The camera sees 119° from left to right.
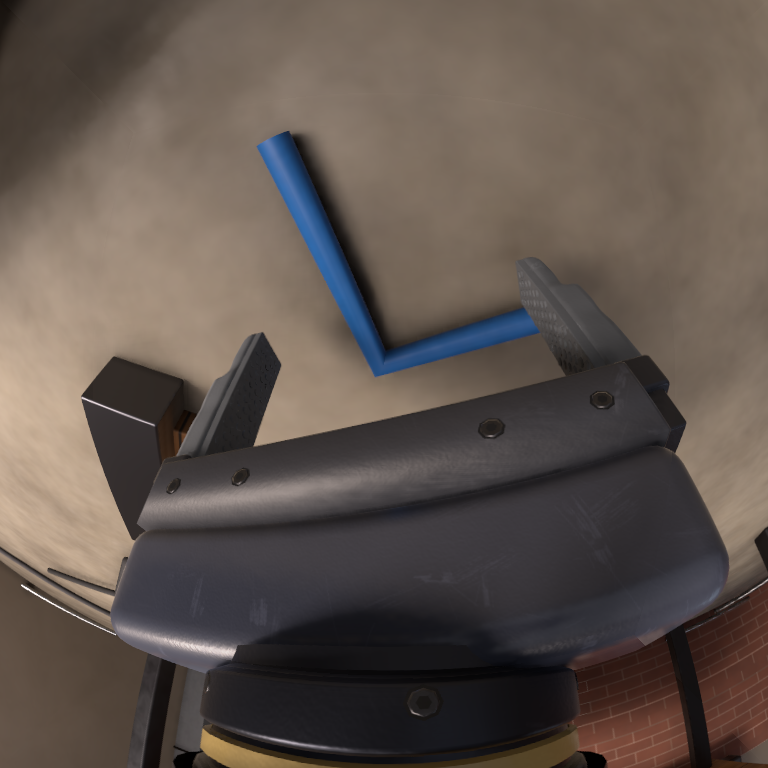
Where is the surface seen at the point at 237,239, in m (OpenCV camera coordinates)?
(-0.074, -0.073, 0.168)

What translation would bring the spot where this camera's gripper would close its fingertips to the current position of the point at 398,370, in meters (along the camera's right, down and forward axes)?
(0.006, 0.022, 0.048)

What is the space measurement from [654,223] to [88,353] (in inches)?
14.81

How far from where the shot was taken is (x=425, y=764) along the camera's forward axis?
2.3 cm

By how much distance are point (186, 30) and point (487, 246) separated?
0.608 ft

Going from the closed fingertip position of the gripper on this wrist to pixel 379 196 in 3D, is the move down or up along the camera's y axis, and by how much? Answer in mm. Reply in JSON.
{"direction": "up", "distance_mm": 57}

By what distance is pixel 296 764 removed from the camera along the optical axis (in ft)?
0.075

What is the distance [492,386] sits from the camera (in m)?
0.227

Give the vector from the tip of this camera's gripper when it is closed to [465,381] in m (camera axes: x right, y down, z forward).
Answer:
(0.048, 0.028, 0.071)

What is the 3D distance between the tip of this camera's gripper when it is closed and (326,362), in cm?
7.5

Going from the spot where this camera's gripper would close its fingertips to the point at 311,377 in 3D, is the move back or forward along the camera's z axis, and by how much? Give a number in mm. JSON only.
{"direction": "forward", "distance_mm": 71}

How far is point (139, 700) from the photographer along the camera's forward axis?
1.984 feet

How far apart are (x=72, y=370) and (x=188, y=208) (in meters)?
0.180

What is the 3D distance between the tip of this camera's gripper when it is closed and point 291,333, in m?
0.074

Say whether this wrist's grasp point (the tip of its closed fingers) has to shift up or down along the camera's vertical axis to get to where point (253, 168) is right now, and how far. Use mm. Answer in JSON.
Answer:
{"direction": "up", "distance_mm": 71}

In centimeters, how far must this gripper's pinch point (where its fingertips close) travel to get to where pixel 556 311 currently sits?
7.2

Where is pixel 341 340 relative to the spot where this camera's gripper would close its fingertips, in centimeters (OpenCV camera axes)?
(-2.6, 0.5, 5.4)

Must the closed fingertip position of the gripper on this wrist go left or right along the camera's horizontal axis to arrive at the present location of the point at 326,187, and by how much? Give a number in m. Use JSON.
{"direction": "left", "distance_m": 0.029}

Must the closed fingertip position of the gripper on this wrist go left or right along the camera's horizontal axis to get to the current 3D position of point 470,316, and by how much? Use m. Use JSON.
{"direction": "right", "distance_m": 0.045}

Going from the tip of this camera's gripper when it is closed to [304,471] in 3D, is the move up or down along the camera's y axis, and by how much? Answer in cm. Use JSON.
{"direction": "down", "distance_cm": 4.6}
